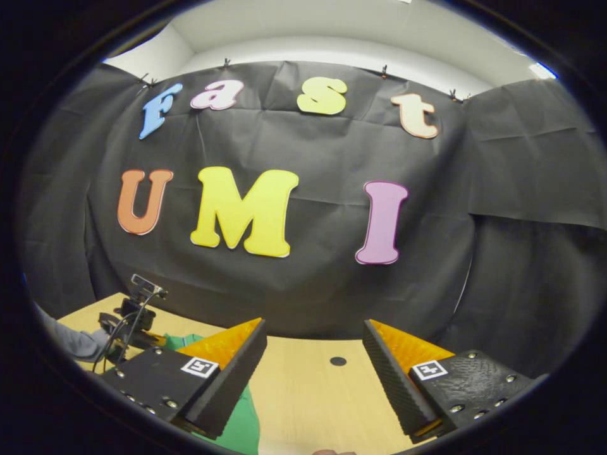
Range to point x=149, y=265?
63.7 centimetres
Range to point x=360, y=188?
67.3 centimetres
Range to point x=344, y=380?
42.6 centimetres
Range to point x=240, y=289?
65.0 centimetres
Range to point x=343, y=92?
67.8 centimetres
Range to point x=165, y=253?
64.6 centimetres
